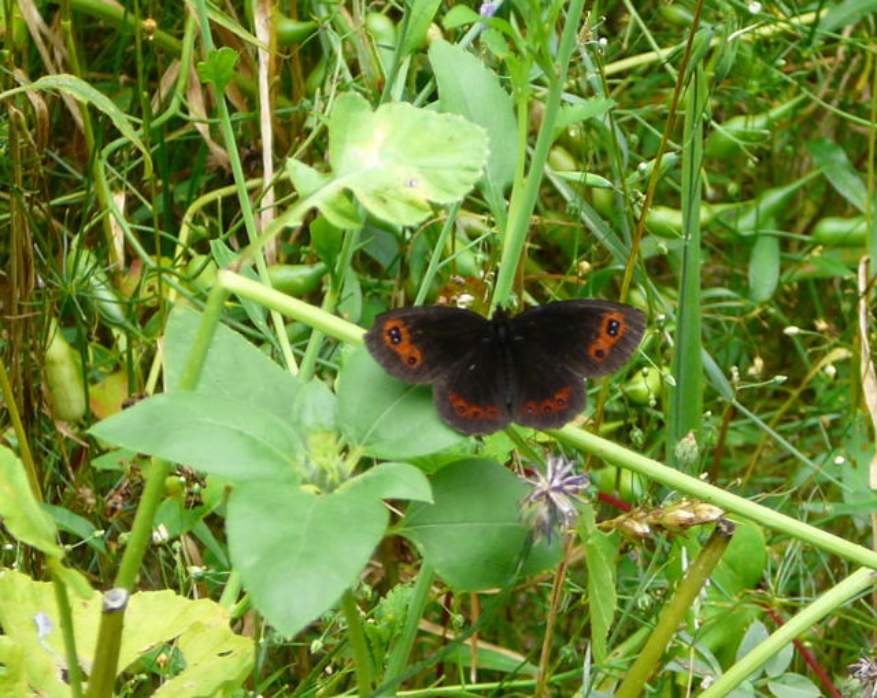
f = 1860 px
> What is the distance between the small purple flower at 554,497 and the butterfly at 507,359, measured point to point?
3.5 centimeters.
> Say whether the broad green leaf at 207,435 sits closer to the lens than the butterfly at 507,359 does. (yes/no)
Yes.
> I'd like the distance from the camera to the small purple flower at 554,497.
28.5 centimeters.
